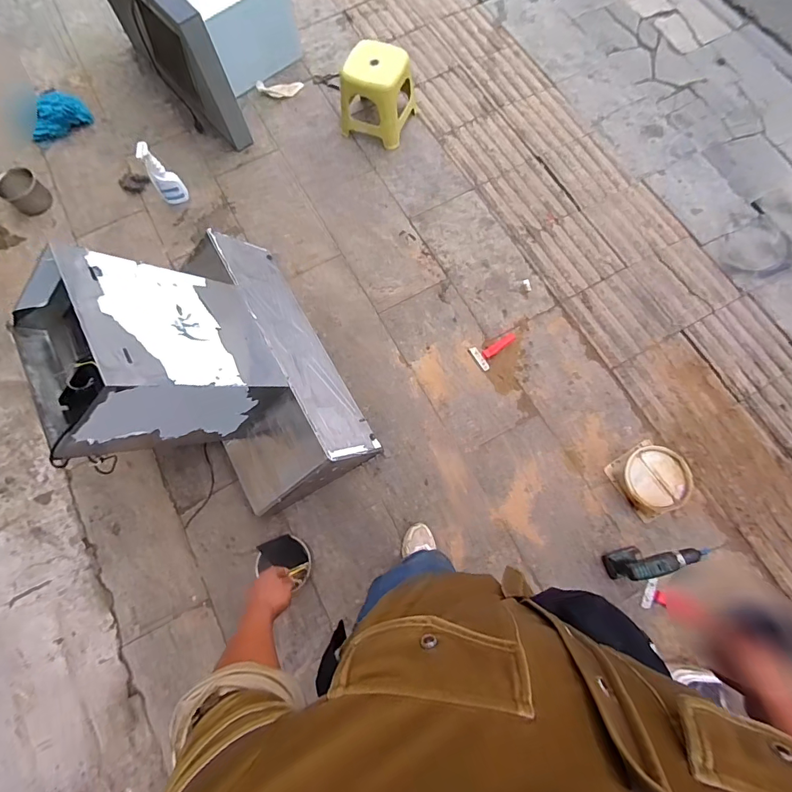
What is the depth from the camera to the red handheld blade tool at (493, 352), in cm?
149.3
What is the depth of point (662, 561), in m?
1.17
